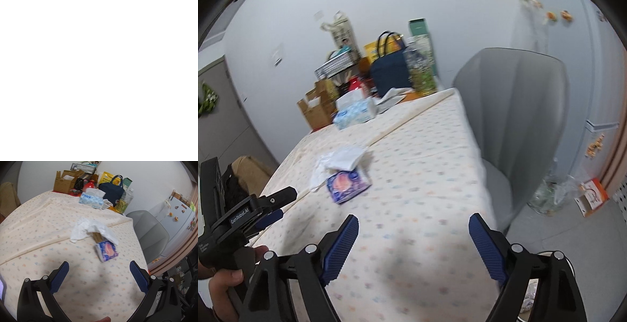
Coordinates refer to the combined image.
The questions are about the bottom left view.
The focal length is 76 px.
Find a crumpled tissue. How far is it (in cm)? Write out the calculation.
Position in the image: (91, 230)
Edge pixels: (72, 230), (112, 232)
Size in pixels = √((112 − 72)² + (232 − 230)²) = 40 px
Real size ≈ 12.2 cm
Depth = focal length × real size / size in pixels = 76 × 12.2 / 40 = 23.2 cm
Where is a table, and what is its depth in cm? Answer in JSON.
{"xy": [37, 230], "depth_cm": 17.4}
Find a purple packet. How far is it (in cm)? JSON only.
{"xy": [106, 252], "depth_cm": 20.3}
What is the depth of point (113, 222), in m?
0.36
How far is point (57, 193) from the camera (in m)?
0.40
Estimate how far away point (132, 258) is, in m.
0.27
